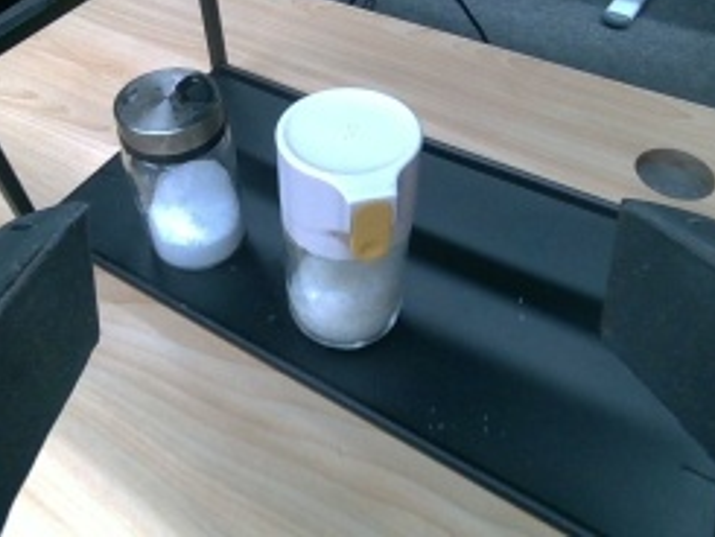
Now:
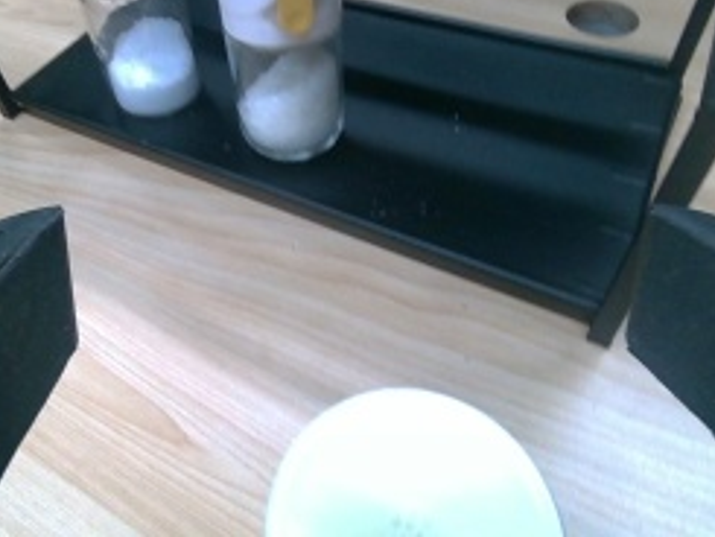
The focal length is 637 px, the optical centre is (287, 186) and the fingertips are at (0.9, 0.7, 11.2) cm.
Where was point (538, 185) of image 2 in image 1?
[613, 404]
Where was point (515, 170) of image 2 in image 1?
[586, 380]
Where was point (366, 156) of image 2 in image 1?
[422, 343]
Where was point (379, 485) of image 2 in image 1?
out of view
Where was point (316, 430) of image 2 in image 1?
out of view
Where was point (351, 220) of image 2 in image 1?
[407, 434]
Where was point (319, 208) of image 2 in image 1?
[371, 416]
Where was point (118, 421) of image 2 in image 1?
out of view
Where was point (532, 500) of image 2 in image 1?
out of view
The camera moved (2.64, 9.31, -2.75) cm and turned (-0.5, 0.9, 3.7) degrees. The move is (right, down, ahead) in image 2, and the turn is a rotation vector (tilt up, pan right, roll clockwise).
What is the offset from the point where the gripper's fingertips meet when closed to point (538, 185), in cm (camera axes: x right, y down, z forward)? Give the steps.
In image 1: (613, 404)
Lens distortion: small
Corrected for the turn = (613, 404) rotated by (0.5, -0.9, -3.7) degrees = (613, 375)
Parallax in y = 375 - 185 = 190 px
Pixels from centre = 375 - 186 = 189 px
Depth = (focal length * move down - pixels from centre * move ahead) / parallax = (637 * 9.31 - 189 * (-2.75)) / 190 = (5930.47 - (-519.75)) / 190 = 6450.22 / 190 = 33.9 cm
Right of the camera = (x - centre x) * depth / focal length = (538 - 287) * 33.9 / 637 = 13.4 cm
Down from the camera = (y - centre y) * depth / focal length = (185 - 186) * 33.9 / 637 = -0.1 cm
Offset = (right, down, depth) - fingertips = (13.4, -0.1, 33.9) - (0.9, 0.7, 11.2) = (12.5, -0.8, 22.7) cm
Between the fingers? no
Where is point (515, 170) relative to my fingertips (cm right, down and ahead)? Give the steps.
In image 1: (586, 380)
Lens distortion: small
Corrected for the turn = (586, 380) rotated by (0.5, -0.9, -3.7) degrees = (585, 353)
Parallax in y = 353 - 170 = 183 px
Pixels from centre = 353 - 186 = 167 px
Depth = (focal length * move down - pixels from centre * move ahead) / parallax = (637 * 9.31 - 167 * (-2.75)) / 183 = (5930.47 - (-459.25)) / 183 = 6389.72 / 183 = 34.9 cm
Right of the camera = (x - centre x) * depth / focal length = (515 - 287) * 34.9 / 637 = 12.5 cm
Down from the camera = (y - centre y) * depth / focal length = (170 - 186) * 34.9 / 637 = -0.9 cm
Offset = (right, down, depth) - fingertips = (12.5, -0.9, 34.9) - (0.9, 0.7, 11.2) = (11.6, -1.6, 23.7) cm
Between the fingers? no
